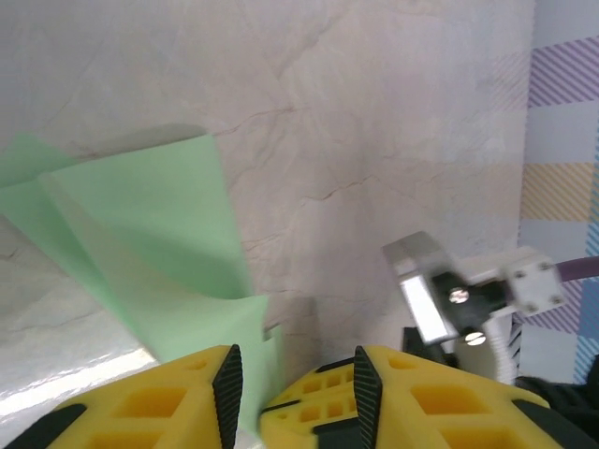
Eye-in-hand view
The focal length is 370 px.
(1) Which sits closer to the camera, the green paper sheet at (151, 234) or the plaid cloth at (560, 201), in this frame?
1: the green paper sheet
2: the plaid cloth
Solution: 1: the green paper sheet
